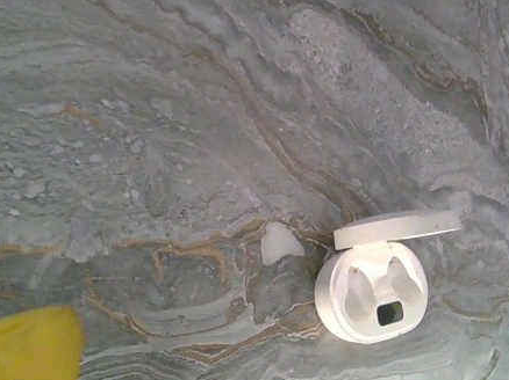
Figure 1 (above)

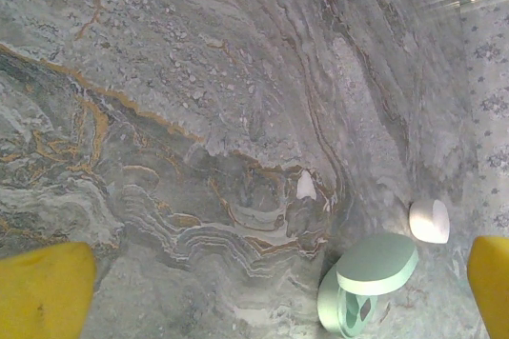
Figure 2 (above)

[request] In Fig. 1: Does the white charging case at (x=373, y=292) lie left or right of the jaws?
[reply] right
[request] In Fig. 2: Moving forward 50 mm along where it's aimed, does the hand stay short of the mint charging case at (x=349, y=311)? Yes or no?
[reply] Yes
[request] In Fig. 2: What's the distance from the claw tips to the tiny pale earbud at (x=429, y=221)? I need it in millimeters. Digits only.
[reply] 303
